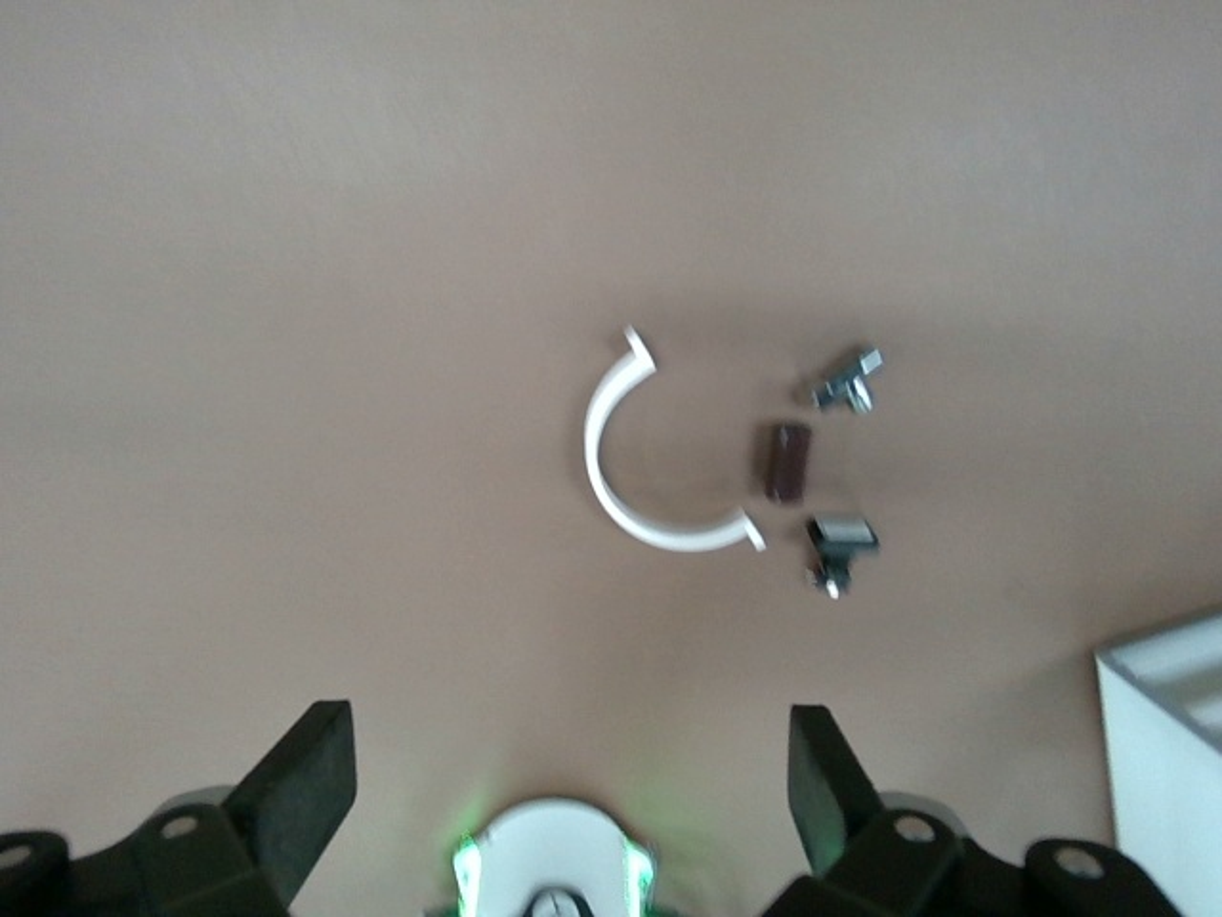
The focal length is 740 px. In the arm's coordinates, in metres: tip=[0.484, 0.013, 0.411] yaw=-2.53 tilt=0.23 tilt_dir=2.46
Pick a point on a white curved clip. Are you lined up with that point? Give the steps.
White curved clip: at (634, 367)
Going straight down, the gripper lands at: (567, 382)
Offset right in the picture ≈ 0.051 m
Offset up in the picture ≈ 0.012 m
Picture right, in the arm's axes = (cos(yaw), sin(yaw)) = (cos(-2.53), sin(-2.53)) = (-0.819, -0.574)
Picture up, in the arm's axes = (-sin(yaw), cos(yaw)) = (0.574, -0.819)
Move = offset right × picture right + offset up × picture up = 0.051 × (-0.819, -0.574) + 0.012 × (0.574, -0.819) = (-0.035, -0.039) m
Target = tip + move = (0.484, 0.013) + (-0.035, -0.039) = (0.449, -0.026) m
Length of the move = √((-0.035)² + (-0.039)²) = 0.052 m
Lined up (within 0.02 m)? 0.052 ≥ 0.02, so no
